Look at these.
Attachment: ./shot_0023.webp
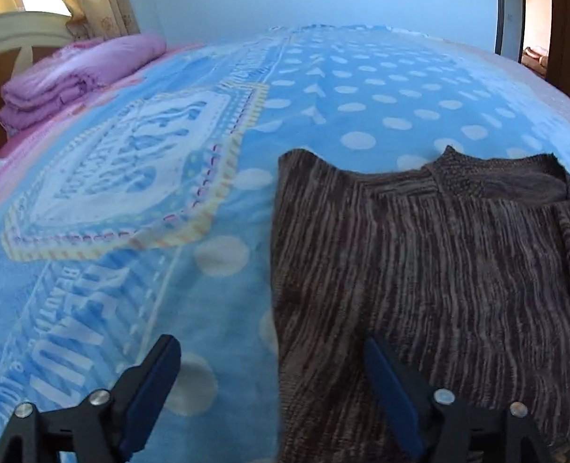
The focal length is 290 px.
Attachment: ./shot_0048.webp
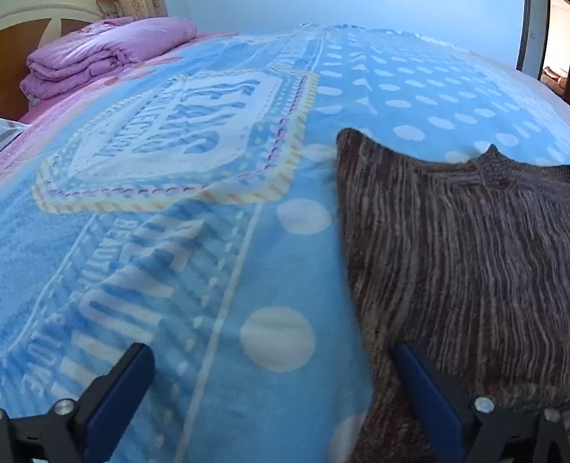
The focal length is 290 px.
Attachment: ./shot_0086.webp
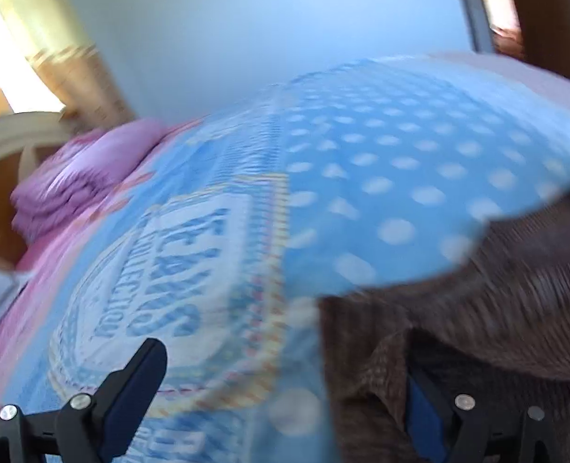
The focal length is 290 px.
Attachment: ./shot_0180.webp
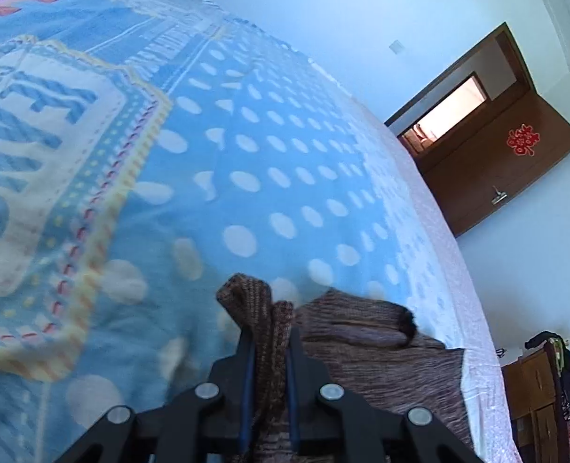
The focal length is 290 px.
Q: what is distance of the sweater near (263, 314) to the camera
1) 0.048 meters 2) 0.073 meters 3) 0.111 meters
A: 3) 0.111 meters
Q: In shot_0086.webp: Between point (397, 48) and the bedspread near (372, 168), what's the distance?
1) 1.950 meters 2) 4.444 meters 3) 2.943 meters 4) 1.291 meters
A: 1) 1.950 meters
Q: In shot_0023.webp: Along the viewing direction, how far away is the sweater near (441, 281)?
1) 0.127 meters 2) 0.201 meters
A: 1) 0.127 meters
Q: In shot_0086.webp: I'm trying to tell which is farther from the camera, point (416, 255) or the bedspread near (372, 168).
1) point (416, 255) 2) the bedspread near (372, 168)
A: 2) the bedspread near (372, 168)
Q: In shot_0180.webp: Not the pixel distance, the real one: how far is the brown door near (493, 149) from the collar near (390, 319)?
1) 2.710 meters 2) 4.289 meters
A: 1) 2.710 meters
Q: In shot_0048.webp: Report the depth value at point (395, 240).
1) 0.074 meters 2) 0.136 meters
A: 2) 0.136 meters
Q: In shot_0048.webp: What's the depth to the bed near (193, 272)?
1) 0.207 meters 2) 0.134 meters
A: 2) 0.134 meters
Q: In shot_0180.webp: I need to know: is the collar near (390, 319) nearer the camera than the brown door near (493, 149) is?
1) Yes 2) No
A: 1) Yes
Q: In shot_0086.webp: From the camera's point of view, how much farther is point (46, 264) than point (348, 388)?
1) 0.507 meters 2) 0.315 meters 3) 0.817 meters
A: 2) 0.315 meters
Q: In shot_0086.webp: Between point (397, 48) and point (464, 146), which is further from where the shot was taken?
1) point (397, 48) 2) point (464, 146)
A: 1) point (397, 48)
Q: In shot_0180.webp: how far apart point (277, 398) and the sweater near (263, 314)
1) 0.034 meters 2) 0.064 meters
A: 1) 0.034 meters
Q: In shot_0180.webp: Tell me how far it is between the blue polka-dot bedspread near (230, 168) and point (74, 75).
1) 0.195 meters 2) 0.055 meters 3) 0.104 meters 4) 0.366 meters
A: 1) 0.195 meters
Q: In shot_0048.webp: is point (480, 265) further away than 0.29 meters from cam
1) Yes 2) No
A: 2) No
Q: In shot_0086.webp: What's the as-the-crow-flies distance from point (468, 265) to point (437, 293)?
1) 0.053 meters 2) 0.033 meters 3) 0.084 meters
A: 2) 0.033 meters
